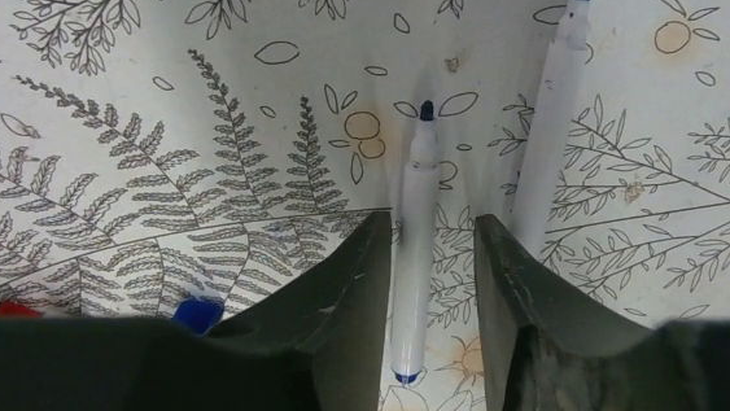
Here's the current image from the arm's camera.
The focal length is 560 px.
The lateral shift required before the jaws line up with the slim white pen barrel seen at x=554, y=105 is 0.030 m to the right.
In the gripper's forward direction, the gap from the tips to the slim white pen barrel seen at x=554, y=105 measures 0.019 m.
